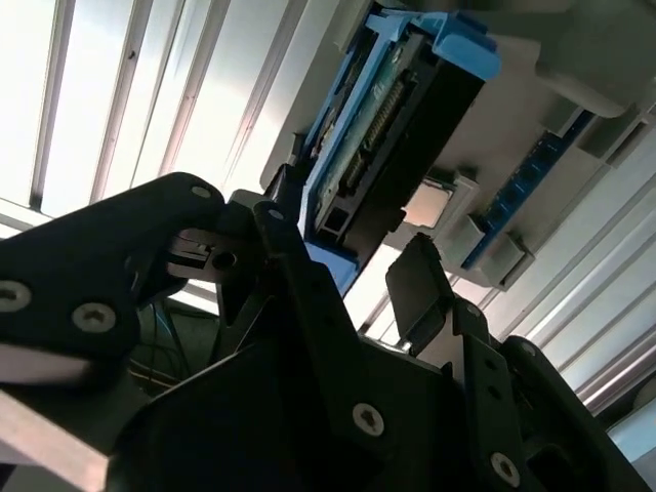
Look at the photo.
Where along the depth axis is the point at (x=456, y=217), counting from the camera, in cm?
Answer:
~28.7 cm
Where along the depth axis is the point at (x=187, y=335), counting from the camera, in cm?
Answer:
~148.1 cm
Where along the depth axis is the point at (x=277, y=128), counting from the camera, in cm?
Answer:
~27.3 cm
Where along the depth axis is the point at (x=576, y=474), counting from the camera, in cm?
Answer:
~8.5 cm
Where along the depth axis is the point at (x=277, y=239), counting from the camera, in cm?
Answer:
~10.2 cm
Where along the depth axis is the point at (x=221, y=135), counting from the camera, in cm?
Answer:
~27.5 cm
